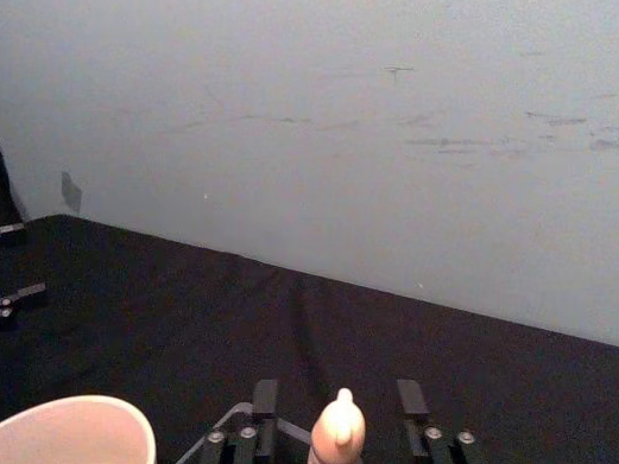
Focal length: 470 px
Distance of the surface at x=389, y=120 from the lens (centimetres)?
approx. 41.0 centimeters
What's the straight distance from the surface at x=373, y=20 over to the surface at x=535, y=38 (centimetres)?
approx. 12.5 centimeters
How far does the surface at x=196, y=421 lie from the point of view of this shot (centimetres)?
approx. 35.2 centimeters
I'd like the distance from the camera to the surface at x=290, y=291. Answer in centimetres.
approx. 50.2 centimeters
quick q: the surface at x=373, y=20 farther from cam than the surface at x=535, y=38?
yep
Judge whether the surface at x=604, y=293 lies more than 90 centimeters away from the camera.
nope
